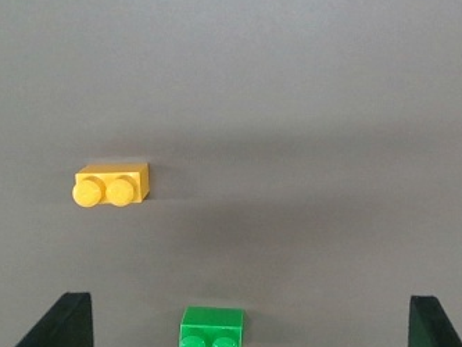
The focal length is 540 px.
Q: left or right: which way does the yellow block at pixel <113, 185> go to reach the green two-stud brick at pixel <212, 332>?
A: Right.
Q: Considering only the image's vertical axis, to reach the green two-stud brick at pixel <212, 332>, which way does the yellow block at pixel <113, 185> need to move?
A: Down.
